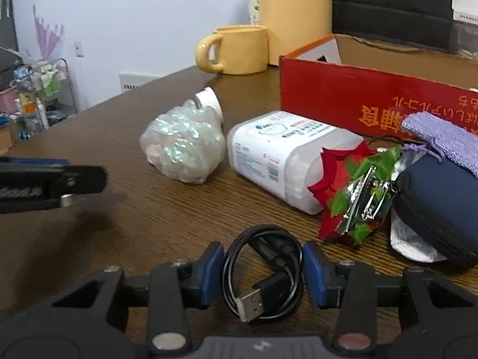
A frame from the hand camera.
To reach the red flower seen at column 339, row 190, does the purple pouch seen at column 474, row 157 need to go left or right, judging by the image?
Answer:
left
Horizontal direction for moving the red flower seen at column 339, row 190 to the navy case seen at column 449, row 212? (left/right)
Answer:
right
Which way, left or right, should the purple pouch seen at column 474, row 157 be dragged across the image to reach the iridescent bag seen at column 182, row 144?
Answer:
left
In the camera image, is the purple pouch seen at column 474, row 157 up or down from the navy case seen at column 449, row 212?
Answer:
up
